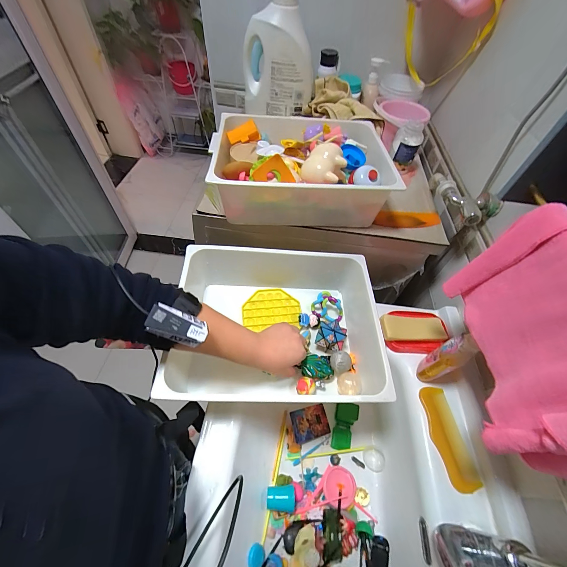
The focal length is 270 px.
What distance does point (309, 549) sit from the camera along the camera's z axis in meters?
0.458

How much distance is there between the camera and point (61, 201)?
3.912 feet

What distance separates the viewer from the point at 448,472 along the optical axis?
0.456 m

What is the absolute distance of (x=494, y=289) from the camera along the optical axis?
37.0 centimetres

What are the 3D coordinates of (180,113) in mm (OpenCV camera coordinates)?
(-845, -1394, 2190)

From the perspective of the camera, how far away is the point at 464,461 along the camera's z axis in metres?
0.456

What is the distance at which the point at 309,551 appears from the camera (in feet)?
1.496

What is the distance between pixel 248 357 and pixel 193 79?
239.6 centimetres

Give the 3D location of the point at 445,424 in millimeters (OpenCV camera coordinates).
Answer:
(300, 260, 493)

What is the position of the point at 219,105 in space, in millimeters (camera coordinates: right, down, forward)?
(-245, -688, 1029)

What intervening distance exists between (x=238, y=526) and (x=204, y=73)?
2472 millimetres

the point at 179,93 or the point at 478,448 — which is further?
the point at 179,93

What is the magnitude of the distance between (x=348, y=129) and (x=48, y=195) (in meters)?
1.251

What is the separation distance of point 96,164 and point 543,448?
6.666ft

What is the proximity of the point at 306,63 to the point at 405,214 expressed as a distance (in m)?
0.471

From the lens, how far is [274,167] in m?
0.493

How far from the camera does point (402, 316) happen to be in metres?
0.569

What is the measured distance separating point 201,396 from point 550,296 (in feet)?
1.446

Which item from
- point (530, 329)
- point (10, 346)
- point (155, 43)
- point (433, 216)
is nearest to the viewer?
point (10, 346)

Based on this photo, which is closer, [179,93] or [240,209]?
[240,209]

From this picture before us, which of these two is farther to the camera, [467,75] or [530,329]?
[467,75]

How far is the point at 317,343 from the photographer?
0.530 metres

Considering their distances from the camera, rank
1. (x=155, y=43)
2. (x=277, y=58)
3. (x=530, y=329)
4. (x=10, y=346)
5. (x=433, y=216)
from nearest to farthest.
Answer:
(x=10, y=346), (x=530, y=329), (x=433, y=216), (x=277, y=58), (x=155, y=43)
